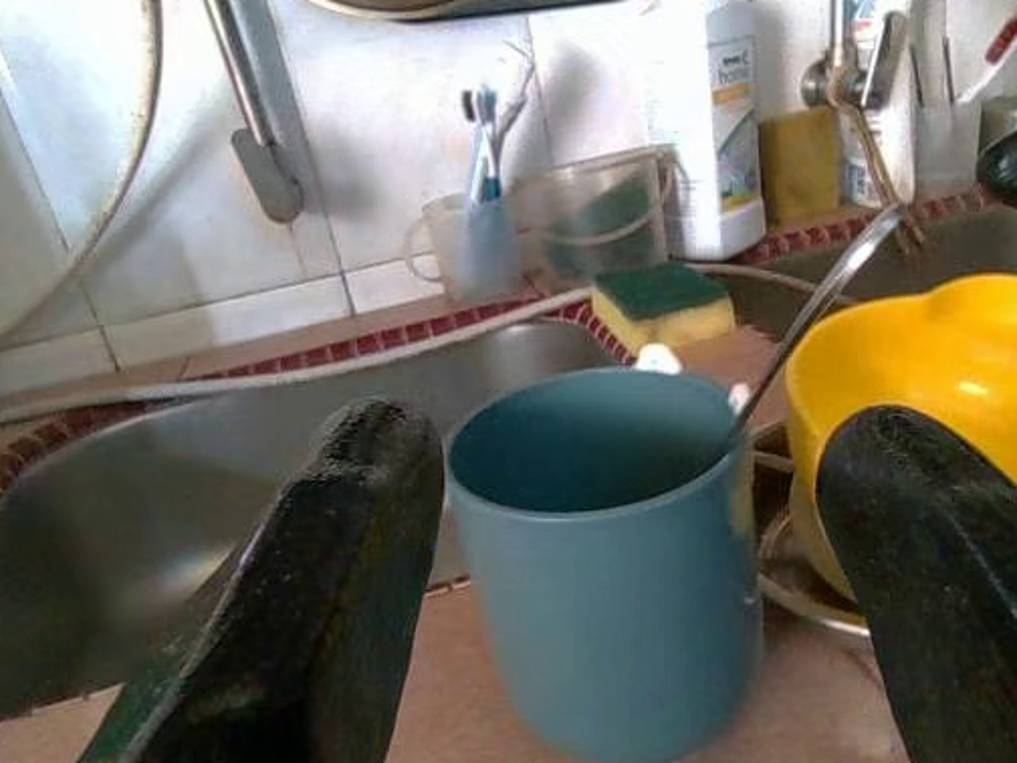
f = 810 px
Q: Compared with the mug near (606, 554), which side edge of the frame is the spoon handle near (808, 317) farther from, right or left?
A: left
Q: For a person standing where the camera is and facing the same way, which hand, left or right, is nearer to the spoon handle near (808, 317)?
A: right
